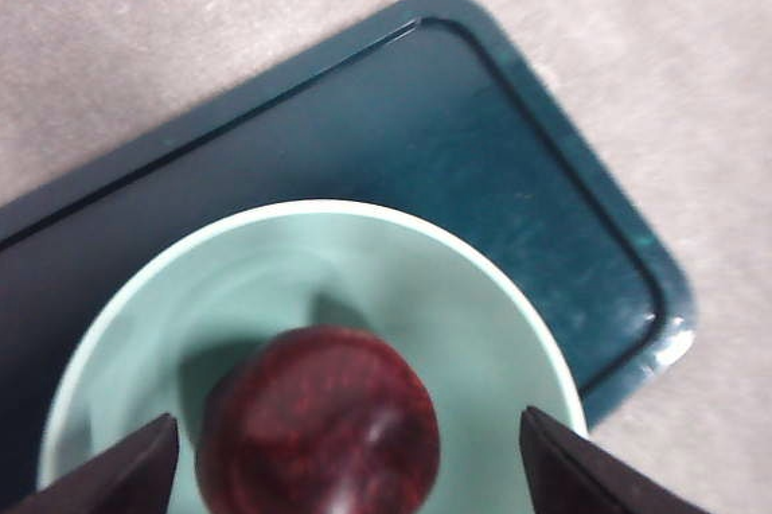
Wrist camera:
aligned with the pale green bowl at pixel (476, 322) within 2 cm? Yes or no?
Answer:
No
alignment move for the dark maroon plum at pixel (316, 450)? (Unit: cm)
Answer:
0.9 cm to the left, 1.2 cm down
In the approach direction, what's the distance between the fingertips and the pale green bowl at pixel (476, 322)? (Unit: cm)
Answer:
4.5 cm
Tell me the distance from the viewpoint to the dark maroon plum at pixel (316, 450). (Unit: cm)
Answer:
13.5 cm
